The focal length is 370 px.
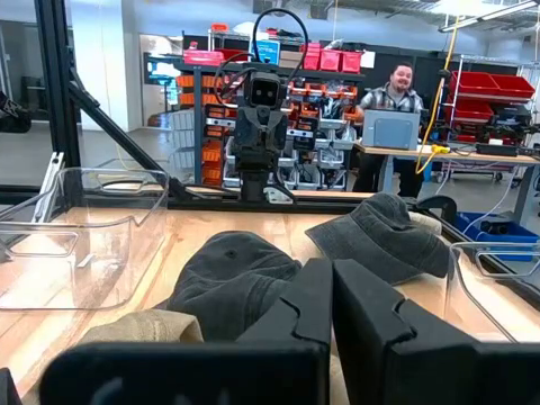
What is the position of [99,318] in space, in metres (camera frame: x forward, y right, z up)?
(0.407, -0.184, -0.127)

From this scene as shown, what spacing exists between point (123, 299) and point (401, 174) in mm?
2836

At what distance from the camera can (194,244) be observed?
1.993 ft

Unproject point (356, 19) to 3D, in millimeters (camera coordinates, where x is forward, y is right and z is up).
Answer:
(4527, 1088, 2300)

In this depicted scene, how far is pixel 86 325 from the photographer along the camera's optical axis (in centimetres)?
39.6

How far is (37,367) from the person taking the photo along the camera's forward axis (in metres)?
0.337

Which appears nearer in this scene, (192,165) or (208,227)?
(208,227)

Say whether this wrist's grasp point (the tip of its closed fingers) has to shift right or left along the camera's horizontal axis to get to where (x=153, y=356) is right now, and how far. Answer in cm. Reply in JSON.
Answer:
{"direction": "left", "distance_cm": 3.0}

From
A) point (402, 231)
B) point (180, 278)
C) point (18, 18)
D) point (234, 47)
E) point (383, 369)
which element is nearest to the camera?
point (383, 369)

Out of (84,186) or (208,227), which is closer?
(208,227)

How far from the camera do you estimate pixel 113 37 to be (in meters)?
4.368

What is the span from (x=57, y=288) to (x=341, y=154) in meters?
2.577

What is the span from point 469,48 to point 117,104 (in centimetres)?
454.1

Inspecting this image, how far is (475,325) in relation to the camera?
0.416 m

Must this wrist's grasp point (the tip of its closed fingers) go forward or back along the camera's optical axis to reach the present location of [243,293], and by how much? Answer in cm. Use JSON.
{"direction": "forward", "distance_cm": 18.2}

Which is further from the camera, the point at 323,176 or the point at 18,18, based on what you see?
the point at 18,18

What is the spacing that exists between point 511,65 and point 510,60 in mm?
140

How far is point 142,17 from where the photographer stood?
4.414 m

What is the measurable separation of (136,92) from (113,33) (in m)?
0.688

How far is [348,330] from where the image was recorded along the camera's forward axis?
0.268ft

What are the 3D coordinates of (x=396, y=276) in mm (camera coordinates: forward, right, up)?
(494, 176, -103)

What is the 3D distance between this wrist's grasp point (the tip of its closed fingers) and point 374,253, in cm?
41.0

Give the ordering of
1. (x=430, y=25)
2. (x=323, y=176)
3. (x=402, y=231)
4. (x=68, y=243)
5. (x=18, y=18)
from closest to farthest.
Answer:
(x=68, y=243), (x=402, y=231), (x=323, y=176), (x=18, y=18), (x=430, y=25)

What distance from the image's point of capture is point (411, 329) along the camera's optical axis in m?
0.061

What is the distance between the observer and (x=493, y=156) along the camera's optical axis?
2.473 m

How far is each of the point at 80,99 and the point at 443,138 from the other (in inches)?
117.71

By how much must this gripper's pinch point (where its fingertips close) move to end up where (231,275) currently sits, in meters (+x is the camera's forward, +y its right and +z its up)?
(0.251, -0.055, -0.051)
